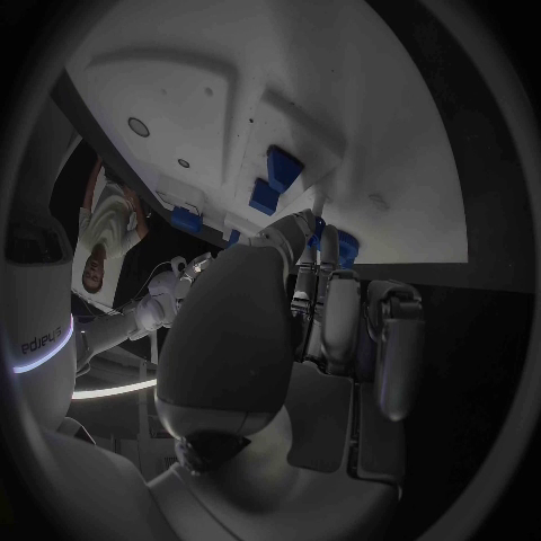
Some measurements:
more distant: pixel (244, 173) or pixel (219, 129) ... pixel (244, 173)
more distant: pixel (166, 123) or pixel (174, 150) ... pixel (174, 150)
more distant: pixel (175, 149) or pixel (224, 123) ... pixel (175, 149)
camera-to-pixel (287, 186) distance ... 8.4 centimeters
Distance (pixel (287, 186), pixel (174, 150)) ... 10.5 centimeters
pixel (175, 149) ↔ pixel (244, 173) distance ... 6.4 centimeters
